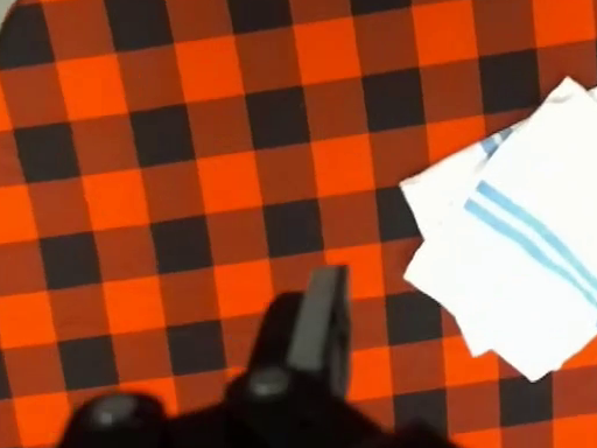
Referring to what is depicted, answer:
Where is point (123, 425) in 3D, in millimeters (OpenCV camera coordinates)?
(-21, 24, 108)

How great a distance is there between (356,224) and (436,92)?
11.1cm

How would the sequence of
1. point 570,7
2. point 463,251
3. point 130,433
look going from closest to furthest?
point 130,433
point 570,7
point 463,251

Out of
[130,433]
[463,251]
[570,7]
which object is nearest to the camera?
[130,433]

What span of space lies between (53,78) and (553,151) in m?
0.35

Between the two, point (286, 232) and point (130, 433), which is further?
point (286, 232)

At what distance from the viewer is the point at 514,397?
25.18 inches

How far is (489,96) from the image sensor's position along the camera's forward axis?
1.889 feet

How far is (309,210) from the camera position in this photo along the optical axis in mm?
615

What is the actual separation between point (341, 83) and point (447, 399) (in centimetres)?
25.2

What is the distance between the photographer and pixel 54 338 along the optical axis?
0.67m

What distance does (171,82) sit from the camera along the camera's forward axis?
1.974 feet

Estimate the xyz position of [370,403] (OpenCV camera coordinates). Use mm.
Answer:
(55, 136, 654)

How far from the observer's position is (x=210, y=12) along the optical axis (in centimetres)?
58.5

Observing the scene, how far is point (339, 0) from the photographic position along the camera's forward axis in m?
0.57

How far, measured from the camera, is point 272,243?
2.052 ft

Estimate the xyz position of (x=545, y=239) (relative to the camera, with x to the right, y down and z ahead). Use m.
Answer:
(0.177, 0.011, 0.597)

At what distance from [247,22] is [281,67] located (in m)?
0.04

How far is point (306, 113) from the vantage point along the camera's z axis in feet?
1.96

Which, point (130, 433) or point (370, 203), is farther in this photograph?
point (370, 203)

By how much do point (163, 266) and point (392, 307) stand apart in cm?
16.8

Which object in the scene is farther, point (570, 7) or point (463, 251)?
point (463, 251)

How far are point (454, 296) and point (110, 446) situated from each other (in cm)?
53.1
